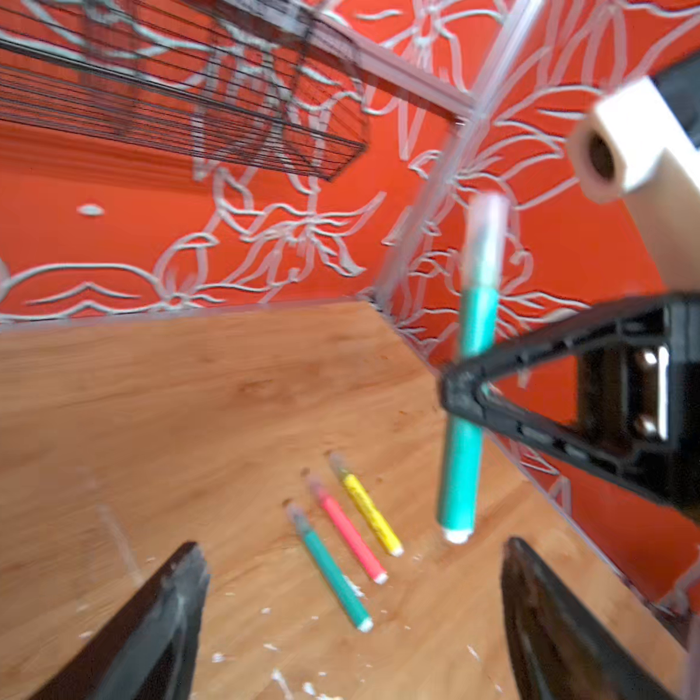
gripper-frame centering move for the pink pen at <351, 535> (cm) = right 0.8 / down 28.9
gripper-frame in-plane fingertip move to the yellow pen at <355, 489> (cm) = right 1.5 / down 28.2
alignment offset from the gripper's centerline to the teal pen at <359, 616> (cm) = right 1.4 / down 30.3
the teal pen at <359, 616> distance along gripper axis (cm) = 16.2
